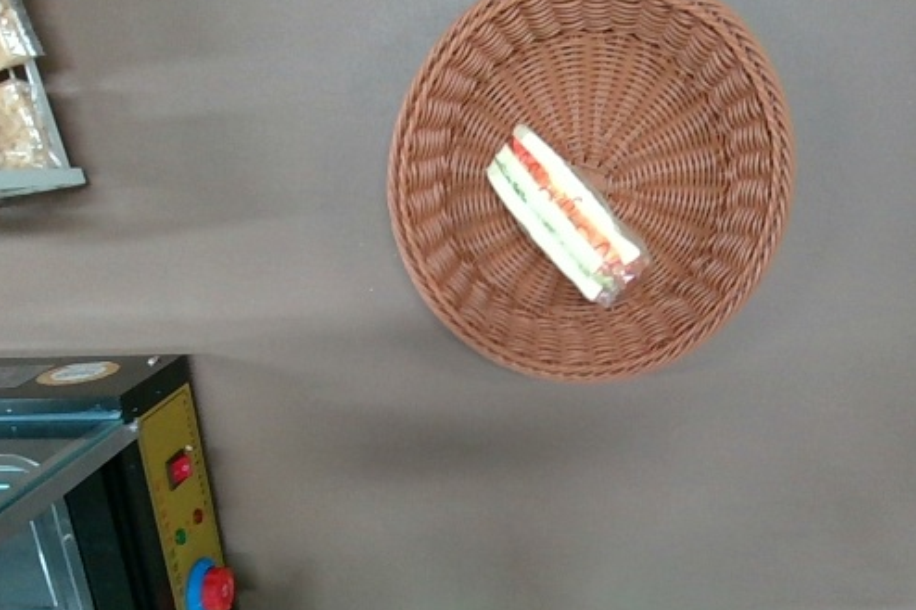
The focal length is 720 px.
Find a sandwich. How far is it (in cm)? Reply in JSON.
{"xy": [568, 212], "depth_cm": 49.3}
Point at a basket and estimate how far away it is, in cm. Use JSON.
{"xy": [429, 171], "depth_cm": 54.7}
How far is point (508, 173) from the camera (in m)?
0.53
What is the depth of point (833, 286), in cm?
59.6
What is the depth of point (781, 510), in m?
0.67
